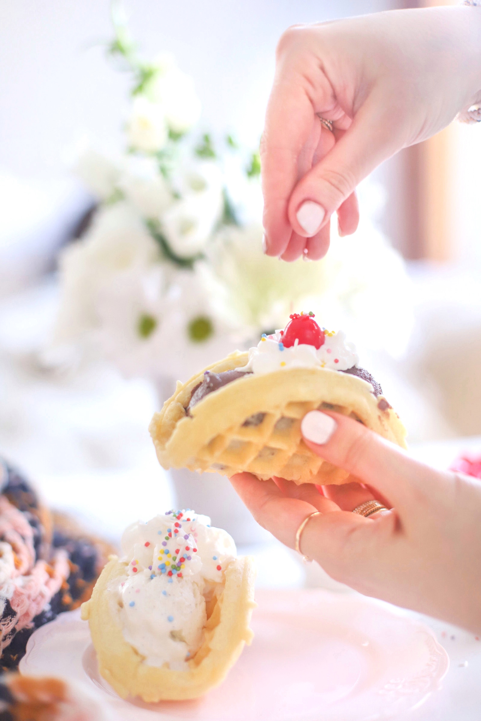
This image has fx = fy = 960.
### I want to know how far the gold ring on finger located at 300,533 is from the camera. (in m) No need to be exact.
0.45 metres.

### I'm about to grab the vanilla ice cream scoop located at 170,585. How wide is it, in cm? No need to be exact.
I'd put it at 5 centimetres.

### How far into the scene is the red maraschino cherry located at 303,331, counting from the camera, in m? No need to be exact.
I'd estimate 0.45 metres.

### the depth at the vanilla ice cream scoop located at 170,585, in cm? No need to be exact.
I'd estimate 46 centimetres.

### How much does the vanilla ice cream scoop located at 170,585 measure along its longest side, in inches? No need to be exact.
Best guess, 3 inches.

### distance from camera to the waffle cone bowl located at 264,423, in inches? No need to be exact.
Its depth is about 17 inches.

